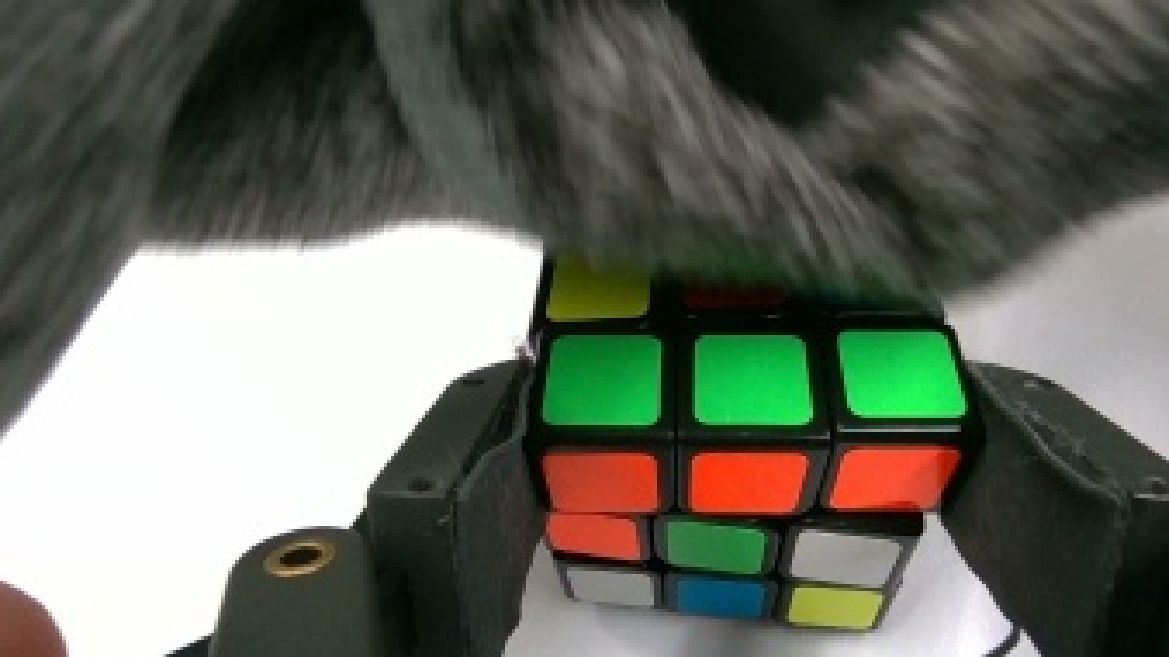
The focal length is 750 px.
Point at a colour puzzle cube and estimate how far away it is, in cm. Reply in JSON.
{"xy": [755, 416], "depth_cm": 9.0}
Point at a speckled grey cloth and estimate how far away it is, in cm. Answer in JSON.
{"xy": [627, 143], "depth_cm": 7.8}
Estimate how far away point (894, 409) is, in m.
0.090
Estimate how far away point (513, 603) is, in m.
0.089
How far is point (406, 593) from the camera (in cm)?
7.1
